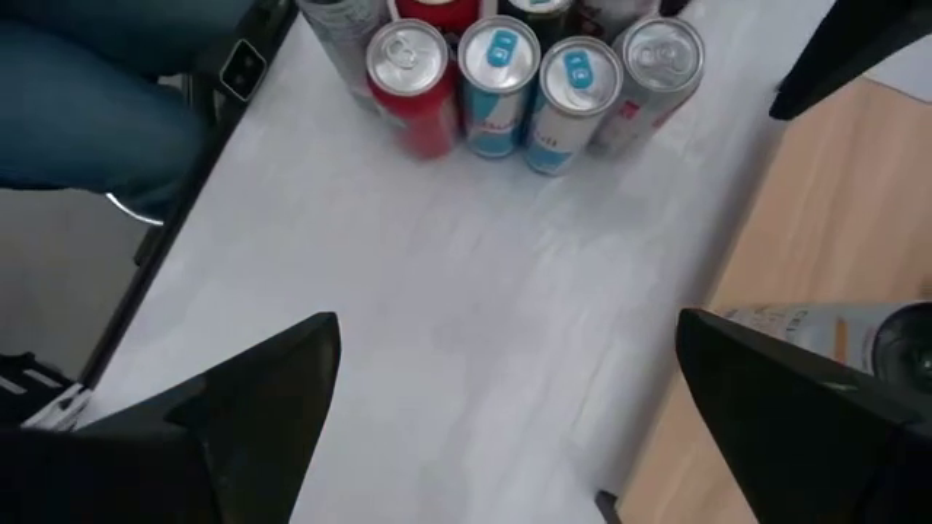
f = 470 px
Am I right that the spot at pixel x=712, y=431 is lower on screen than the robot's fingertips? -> Yes.
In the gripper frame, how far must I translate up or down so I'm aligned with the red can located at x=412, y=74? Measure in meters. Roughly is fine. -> It's 0.06 meters up in the gripper's frame.
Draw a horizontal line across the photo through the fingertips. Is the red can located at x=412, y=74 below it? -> No.
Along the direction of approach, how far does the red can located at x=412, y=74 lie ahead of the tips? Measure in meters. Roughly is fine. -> 0.24 meters more.
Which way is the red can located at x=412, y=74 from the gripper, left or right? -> Hmm, left.
